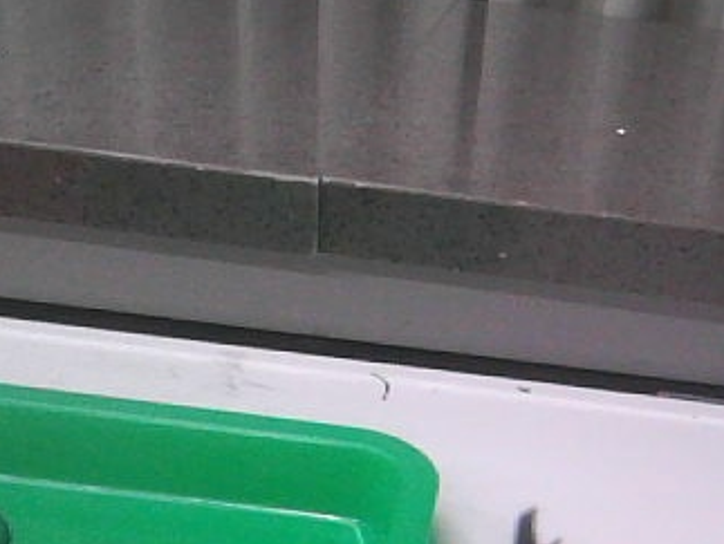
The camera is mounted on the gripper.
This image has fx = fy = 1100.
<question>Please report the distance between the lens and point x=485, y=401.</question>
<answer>Roughly 0.528 m from the viewpoint.</answer>
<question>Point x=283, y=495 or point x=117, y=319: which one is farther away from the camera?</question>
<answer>point x=117, y=319</answer>
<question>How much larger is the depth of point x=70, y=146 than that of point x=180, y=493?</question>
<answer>It's 0.107 m deeper.</answer>
